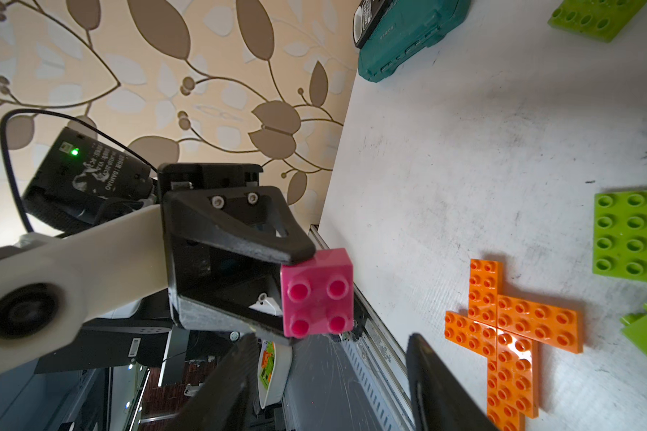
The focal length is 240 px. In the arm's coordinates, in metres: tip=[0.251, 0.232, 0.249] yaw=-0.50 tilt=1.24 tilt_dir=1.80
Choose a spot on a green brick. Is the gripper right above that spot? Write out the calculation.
Green brick: at (594, 18)
Going straight down, the gripper lands at: (595, 325)
Gap right in the image: about 0.063 m
Gap up in the image: about 0.244 m
Image right, in the arm's axes = (cos(yaw), sin(yaw)) = (cos(-0.50), sin(-0.50)) = (0.878, -0.479)
Image up, in the arm's axes = (-sin(yaw), cos(yaw)) = (0.479, 0.878)
Move = gap right * image right + gap up * image up = 0.063 * (0.878, -0.479) + 0.244 * (0.479, 0.878) = (0.172, 0.184) m
Goal = tip + move = (0.251, 0.232) + (0.172, 0.184) = (0.423, 0.416) m
Length of the move = sqrt(0.172^2 + 0.184^2) = 0.252 m
Lined up (within 0.02 m)? 0.252 >= 0.02, so no
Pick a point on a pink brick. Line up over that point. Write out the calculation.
Pink brick: at (316, 282)
Going straight down, the gripper lands at: (595, 325)
Gap right in the image: about -0.005 m
Gap up in the image: about 0.024 m
Image right, in the arm's axes = (cos(yaw), sin(yaw)) = (cos(-0.50), sin(-0.50)) = (0.878, -0.479)
Image up, in the arm's axes = (-sin(yaw), cos(yaw)) = (0.479, 0.878)
Move = gap right * image right + gap up * image up = -0.005 * (0.878, -0.479) + 0.024 * (0.479, 0.878) = (0.007, 0.023) m
Goal = tip + move = (0.251, 0.232) + (0.007, 0.023) = (0.258, 0.255) m
Length of the move = sqrt(0.007^2 + 0.023^2) = 0.024 m
Lined up to begin with (within 0.02 m)? 0.024 >= 0.02, so no
